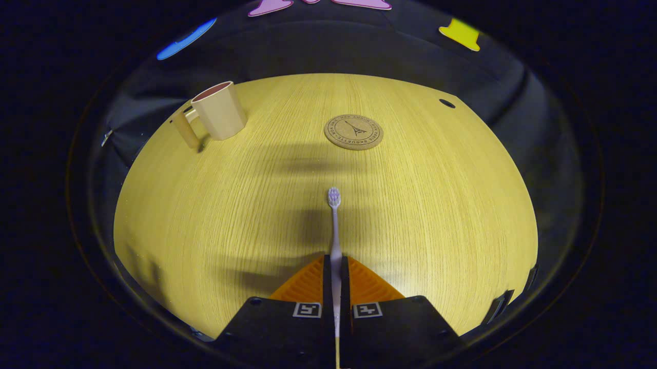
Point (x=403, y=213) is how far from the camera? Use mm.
171 millimeters
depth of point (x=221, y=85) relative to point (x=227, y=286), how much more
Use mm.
57 millimeters
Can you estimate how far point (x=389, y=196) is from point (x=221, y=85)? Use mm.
335 millimeters
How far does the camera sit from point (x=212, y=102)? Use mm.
162 millimeters
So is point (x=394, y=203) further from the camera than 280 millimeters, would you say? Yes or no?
no
